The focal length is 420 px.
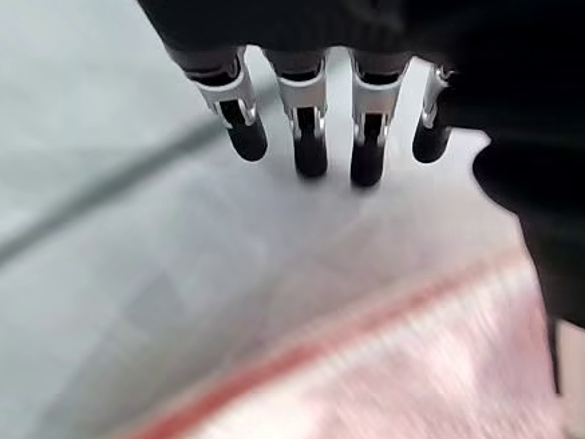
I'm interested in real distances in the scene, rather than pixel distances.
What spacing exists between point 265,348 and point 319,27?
0.147m

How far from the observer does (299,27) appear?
0.086 metres

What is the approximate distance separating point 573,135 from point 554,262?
0.025 m

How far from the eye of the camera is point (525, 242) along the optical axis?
0.073m

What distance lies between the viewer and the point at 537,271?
0.076m

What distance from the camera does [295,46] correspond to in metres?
0.092

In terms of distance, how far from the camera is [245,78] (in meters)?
0.147

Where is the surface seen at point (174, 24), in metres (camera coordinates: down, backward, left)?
(-0.042, -0.096, 0.025)

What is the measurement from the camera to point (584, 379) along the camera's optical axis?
0.249ft

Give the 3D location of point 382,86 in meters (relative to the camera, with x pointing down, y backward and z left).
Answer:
(-0.044, -0.135, -0.030)

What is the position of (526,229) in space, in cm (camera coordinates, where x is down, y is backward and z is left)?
(0.2, -6.9, -4.1)

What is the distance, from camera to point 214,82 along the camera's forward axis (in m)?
0.135

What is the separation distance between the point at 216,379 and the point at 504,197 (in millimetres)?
155

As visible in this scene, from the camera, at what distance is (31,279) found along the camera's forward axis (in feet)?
0.809

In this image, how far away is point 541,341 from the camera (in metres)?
0.164
